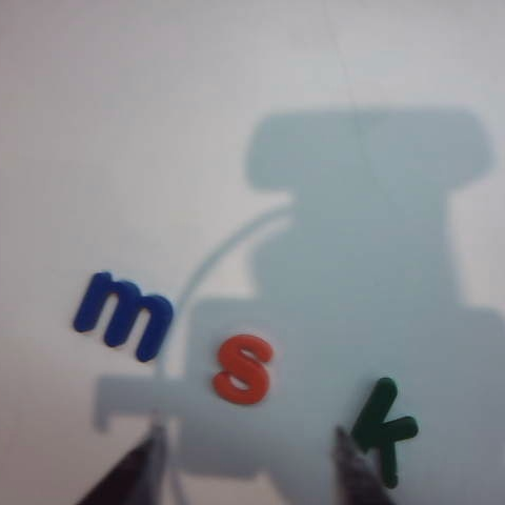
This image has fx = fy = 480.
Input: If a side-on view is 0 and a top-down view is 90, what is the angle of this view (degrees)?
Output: 77°
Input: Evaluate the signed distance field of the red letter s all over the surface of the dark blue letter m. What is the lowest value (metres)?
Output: 0.020 meters
